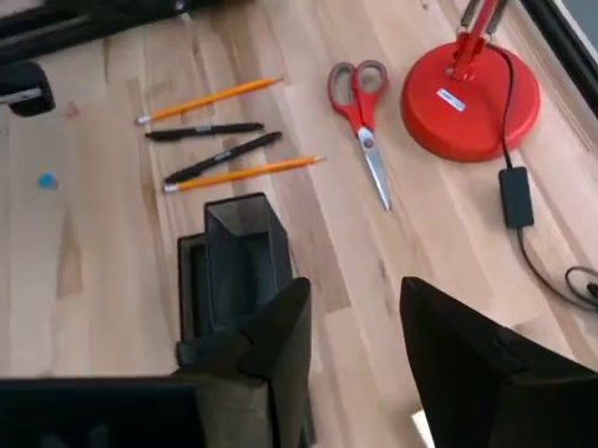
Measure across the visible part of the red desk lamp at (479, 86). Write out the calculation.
True span ≈ 13.9 cm
Opposite edges: (436, 47), (528, 129)
Span in the image = √((528 − 436)² + (129 − 47)²) = 123 px
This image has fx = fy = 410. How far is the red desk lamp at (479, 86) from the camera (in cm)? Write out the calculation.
Depth = focal length × true span ÷ span in the image = 410 × 13.9 ÷ 123 = 46.3 cm
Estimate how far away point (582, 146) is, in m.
0.433
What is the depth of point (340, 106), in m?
0.469
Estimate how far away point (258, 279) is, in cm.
41.5
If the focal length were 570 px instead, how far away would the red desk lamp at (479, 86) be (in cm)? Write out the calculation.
Depth = focal length × true span ÷ span in the image = 570 × 13.9 ÷ 123 = 64.4 cm
